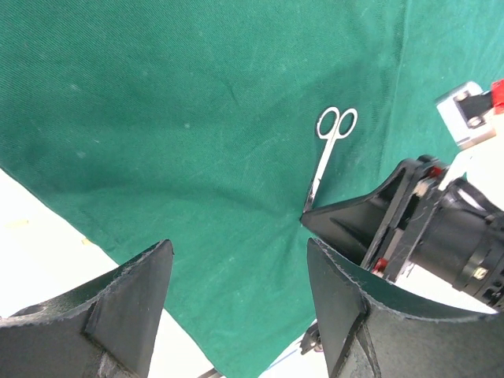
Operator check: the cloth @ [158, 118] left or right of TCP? Left
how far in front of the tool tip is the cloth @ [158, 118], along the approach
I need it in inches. 2.4 in
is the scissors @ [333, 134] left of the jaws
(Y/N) N
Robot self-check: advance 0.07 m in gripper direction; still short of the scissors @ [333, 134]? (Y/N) Y
